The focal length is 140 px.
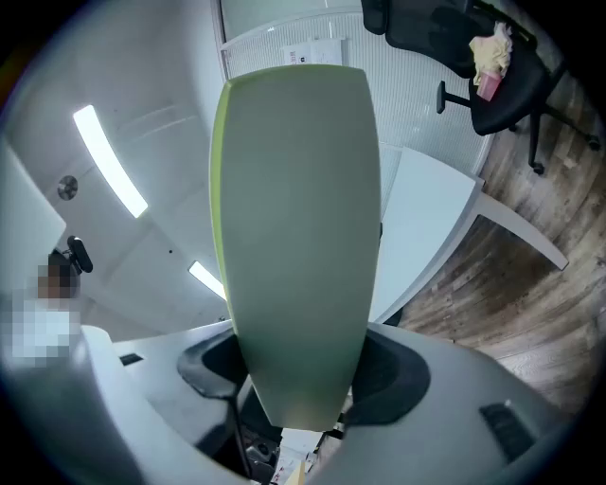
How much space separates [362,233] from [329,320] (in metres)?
0.043

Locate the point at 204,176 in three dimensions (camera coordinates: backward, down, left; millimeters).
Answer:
(-1933, -1129, 1611)

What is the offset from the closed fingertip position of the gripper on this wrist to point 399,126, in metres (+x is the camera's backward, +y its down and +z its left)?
(-0.623, -0.906, -0.690)

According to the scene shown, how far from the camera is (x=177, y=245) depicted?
2020 millimetres

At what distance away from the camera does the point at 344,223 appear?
57 millimetres

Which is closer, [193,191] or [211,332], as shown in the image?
[211,332]

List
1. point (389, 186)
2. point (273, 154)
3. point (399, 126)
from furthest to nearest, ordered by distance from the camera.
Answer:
1. point (389, 186)
2. point (399, 126)
3. point (273, 154)

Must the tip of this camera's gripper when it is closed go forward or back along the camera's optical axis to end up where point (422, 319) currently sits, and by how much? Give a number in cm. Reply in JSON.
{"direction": "forward", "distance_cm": 80.3}

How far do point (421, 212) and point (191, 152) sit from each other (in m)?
2.782

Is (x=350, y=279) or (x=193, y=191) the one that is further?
(x=193, y=191)

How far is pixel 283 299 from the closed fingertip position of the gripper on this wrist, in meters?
0.054

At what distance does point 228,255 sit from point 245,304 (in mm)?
24

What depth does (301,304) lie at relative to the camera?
0.061 metres

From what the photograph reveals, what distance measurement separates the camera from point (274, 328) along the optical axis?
0.063 metres

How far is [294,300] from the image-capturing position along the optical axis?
6.1 cm

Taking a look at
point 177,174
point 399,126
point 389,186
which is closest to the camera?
point 399,126

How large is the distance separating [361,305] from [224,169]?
0.087 meters

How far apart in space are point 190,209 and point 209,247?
2.675 feet

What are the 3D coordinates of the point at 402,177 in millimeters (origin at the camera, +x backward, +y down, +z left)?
(-835, -481, -701)

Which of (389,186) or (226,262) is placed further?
(389,186)

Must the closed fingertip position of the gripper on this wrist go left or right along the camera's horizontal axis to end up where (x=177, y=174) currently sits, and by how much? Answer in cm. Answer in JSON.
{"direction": "left", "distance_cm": 190.6}

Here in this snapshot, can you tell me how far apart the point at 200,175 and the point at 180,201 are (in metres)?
0.523

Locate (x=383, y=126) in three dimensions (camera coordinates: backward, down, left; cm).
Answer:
(-78.2, -87.1, -58.7)

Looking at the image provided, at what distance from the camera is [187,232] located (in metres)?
2.096

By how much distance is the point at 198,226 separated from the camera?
87.04 inches

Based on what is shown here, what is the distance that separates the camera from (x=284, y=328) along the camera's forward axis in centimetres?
6.3

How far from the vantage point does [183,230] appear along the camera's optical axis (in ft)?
6.640
